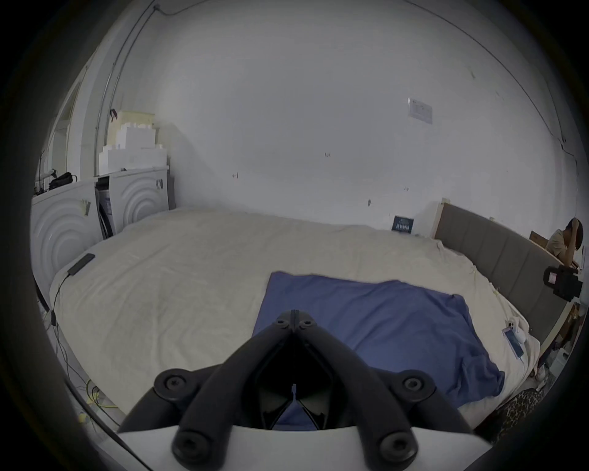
Operator: Verify: the point at [239, 156] has smaller depth from the camera than the point at [211, 295].
A) No
B) Yes
Robot: A) No
Operator: the point at [369, 157] or the point at [217, 361] nearer to camera
A) the point at [217, 361]
B) the point at [369, 157]
Robot: A) the point at [217, 361]
Operator: What depth would a depth sensor at the camera report for the point at [402, 217]?
A) 231.8 cm
B) 113.8 cm
Robot: B) 113.8 cm
Operator: How far is the point at [367, 196] from me, looking through this camera?
A) 112.5 cm
B) 67.9 cm
Robot: A) 112.5 cm
Operator: The point at [296, 131] is how far from the camera?
A) 102.9 cm
B) 329.1 cm
C) 57.5 cm
D) 184.0 cm
Robot: A) 102.9 cm
